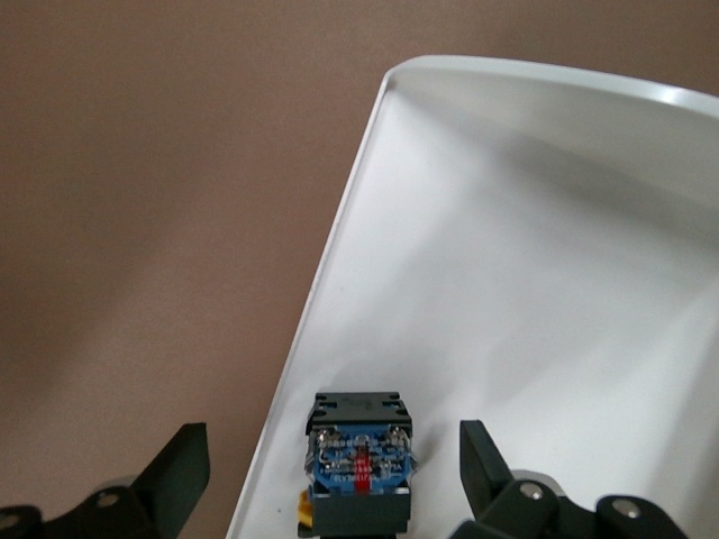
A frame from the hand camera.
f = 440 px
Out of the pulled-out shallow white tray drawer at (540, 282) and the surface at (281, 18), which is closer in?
pulled-out shallow white tray drawer at (540, 282)
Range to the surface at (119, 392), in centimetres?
30.6
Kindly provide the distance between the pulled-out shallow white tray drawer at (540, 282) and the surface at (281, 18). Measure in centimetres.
24.1
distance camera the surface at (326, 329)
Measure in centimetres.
17.0
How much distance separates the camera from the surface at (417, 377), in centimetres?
17.4
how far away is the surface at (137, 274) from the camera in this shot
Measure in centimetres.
29.7
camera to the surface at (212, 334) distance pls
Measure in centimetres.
30.6
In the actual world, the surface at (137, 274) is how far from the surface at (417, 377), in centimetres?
21.9
